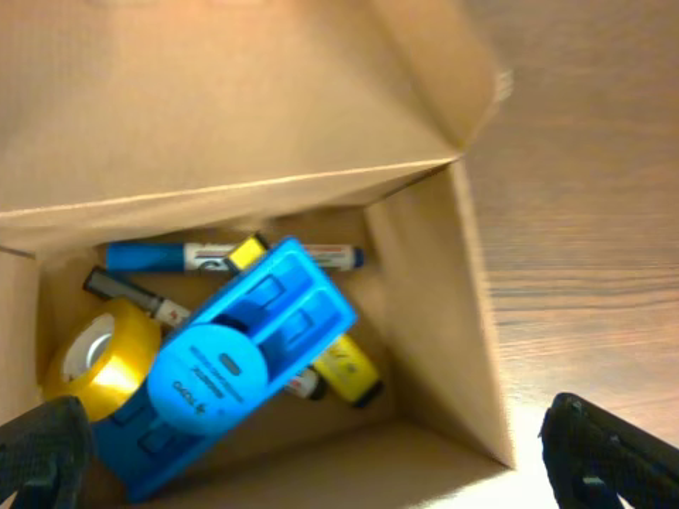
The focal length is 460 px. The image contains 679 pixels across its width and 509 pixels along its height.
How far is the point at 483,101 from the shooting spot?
0.180 meters

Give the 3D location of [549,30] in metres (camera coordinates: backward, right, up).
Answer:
(-0.343, 0.154, 0.165)

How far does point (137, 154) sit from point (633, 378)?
361 millimetres

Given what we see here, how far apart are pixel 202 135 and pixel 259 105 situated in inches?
1.13

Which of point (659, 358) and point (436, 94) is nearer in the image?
point (436, 94)

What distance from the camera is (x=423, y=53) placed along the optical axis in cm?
20.7

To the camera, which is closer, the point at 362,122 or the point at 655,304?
the point at 362,122

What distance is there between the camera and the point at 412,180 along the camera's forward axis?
216 millimetres

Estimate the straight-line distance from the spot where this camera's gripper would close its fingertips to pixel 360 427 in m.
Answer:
0.185

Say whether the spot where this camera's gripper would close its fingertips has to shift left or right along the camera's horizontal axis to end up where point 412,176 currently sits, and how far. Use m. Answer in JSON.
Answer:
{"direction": "right", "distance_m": 0.037}

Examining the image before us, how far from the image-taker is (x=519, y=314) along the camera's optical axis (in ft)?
1.034

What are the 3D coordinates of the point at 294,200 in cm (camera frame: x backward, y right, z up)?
(-21.3, -2.1, 2.5)

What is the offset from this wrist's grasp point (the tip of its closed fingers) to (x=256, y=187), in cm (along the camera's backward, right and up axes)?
(-7.6, -2.6, 5.9)

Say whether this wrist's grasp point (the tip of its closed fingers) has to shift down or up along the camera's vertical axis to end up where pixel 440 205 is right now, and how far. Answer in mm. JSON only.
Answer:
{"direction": "up", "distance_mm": 55}

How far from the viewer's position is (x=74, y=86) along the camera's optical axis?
17.2 cm

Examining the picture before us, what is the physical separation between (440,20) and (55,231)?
0.593ft

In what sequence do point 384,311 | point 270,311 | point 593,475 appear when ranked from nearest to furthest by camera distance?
point 593,475 < point 270,311 < point 384,311

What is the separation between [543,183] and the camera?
1.083ft

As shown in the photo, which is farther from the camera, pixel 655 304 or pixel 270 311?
pixel 655 304

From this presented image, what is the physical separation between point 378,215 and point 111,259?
0.144 meters

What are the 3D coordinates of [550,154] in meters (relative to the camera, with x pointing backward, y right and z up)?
(-0.334, 0.151, 0.071)

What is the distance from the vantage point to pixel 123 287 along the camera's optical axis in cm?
22.5

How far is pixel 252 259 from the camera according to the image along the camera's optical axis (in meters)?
0.228

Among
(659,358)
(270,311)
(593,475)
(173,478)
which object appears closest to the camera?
(593,475)

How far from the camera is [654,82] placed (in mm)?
372

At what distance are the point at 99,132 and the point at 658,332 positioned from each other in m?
0.392

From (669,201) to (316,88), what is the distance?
1.041 ft
